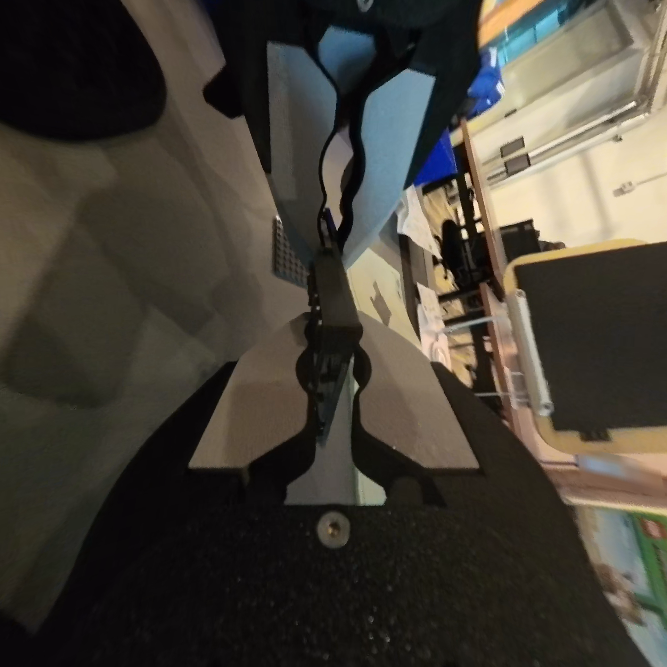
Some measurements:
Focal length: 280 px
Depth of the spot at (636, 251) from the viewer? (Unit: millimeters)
465 millimeters

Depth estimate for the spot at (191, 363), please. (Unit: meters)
0.193 meters

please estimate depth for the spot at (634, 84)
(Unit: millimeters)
3713 millimeters

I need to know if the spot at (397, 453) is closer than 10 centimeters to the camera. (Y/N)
Y

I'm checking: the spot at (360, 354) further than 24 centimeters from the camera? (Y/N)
N

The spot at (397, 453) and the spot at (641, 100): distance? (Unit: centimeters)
624.9 centimeters

